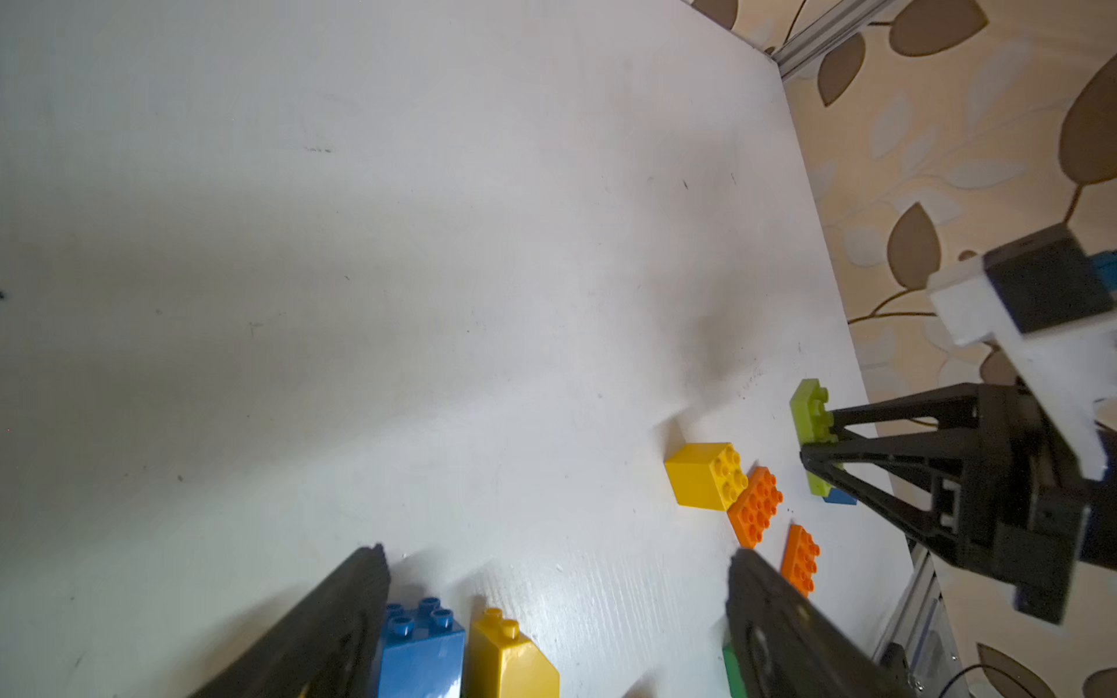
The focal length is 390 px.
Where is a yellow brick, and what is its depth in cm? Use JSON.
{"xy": [704, 469], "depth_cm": 26.3}
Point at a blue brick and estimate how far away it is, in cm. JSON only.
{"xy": [420, 648], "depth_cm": 14.4}
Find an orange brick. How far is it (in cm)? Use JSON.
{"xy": [750, 512], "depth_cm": 31.4}
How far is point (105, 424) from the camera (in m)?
0.131
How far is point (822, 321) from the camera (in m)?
0.495
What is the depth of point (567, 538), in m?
0.226
